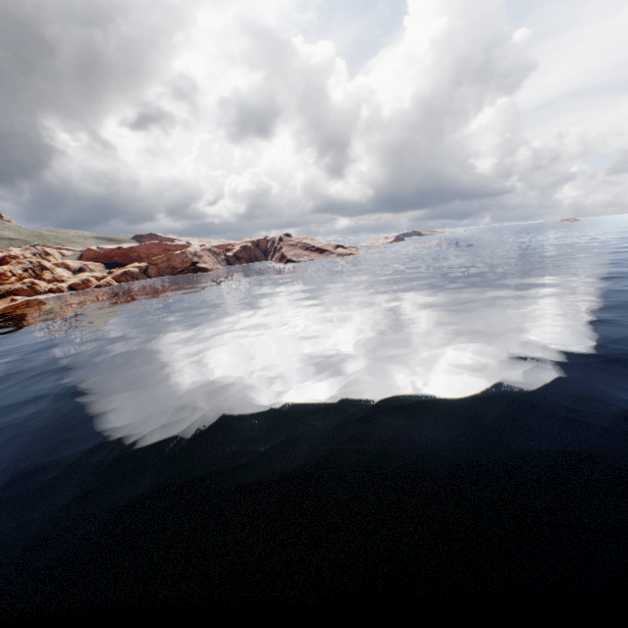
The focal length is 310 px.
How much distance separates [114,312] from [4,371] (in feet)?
75.4

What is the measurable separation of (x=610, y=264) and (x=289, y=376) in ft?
185

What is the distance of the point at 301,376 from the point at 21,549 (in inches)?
532

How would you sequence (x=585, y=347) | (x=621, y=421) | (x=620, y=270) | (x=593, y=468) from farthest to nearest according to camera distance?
(x=620, y=270), (x=585, y=347), (x=621, y=421), (x=593, y=468)

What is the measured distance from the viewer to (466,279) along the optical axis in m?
47.7

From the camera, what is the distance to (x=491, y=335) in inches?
935

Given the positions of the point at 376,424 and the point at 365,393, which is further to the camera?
the point at 365,393

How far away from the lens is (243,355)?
2452cm

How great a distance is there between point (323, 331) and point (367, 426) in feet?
49.6

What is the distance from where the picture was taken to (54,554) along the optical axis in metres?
9.47

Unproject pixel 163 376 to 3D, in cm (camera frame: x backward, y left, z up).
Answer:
(-2208, 1059, -438)

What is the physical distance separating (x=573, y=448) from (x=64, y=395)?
2731 cm

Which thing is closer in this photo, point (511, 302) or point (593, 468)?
point (593, 468)

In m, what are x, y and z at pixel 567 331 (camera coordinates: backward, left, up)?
(-23.11, -18.67, -1.26)

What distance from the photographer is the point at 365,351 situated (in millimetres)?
22953

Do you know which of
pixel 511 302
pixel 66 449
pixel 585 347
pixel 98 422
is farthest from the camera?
pixel 511 302

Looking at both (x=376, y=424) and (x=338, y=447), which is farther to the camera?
(x=376, y=424)

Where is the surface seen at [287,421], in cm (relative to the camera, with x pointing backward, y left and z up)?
(-1521, 131, -520)

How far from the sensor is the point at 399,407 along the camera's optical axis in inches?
608

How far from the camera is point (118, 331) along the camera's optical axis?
3609 centimetres

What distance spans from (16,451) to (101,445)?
4.16 metres

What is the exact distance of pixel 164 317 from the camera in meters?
41.1

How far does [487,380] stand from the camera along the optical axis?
17.2m
